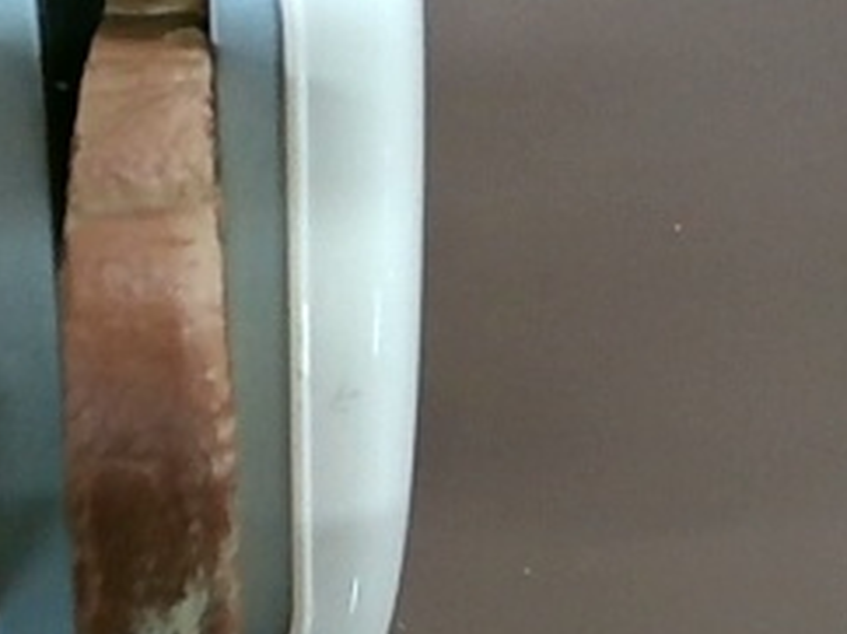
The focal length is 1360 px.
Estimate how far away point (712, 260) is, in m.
0.390
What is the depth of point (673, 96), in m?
0.375
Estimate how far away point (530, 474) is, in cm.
40.7
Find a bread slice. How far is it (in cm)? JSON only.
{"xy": [141, 253], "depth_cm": 15.0}
